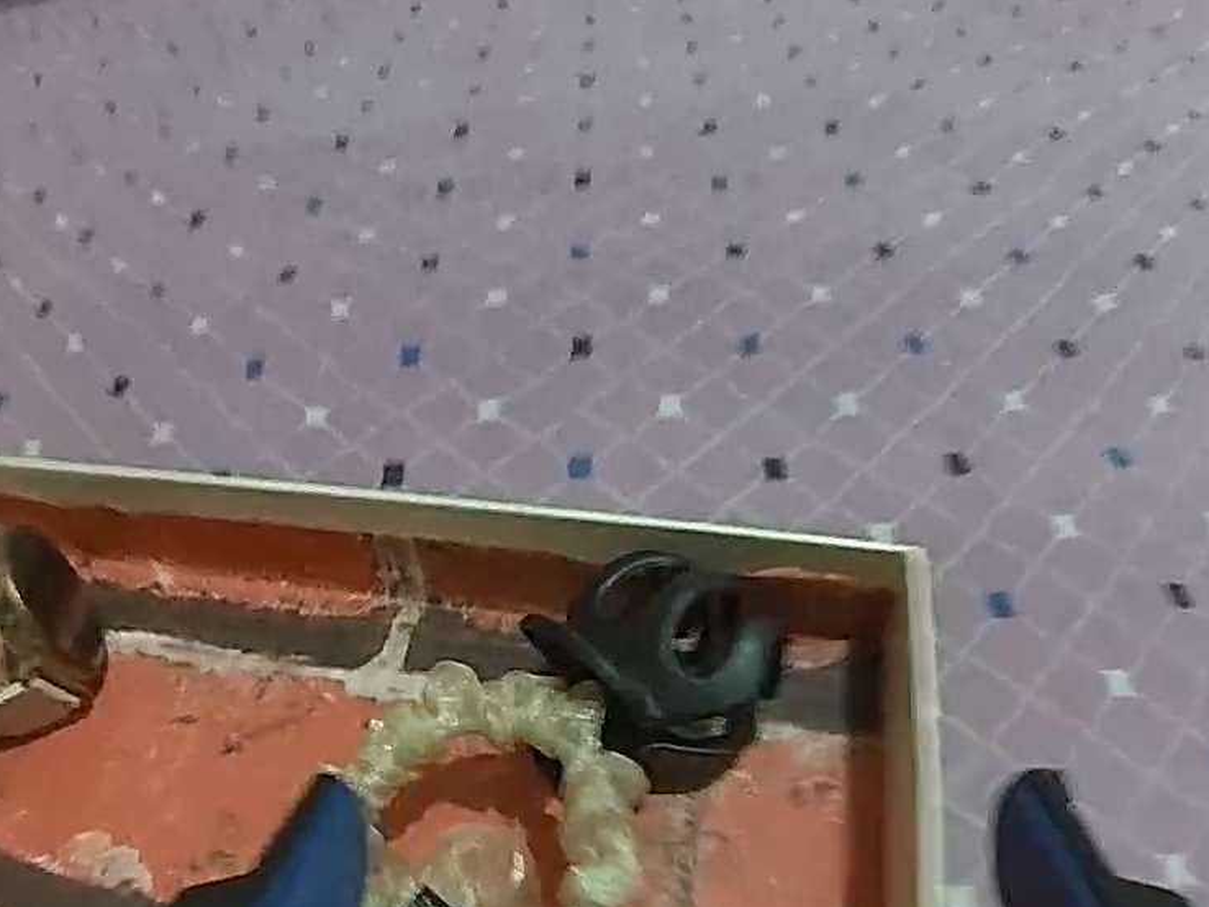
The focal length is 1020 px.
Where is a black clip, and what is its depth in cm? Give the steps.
Position in the image: (657, 629)
Edges: (604, 568), (741, 752)
Size in the image = √((741 - 604)² + (752 - 568)²) = 229 px
True size ≈ 4.7 cm
Distance = focal length · true size / size in the image = 1020 · 4.7 / 229 = 20.9 cm
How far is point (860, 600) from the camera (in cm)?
22.6
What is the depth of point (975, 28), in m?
0.52
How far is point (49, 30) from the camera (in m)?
0.59
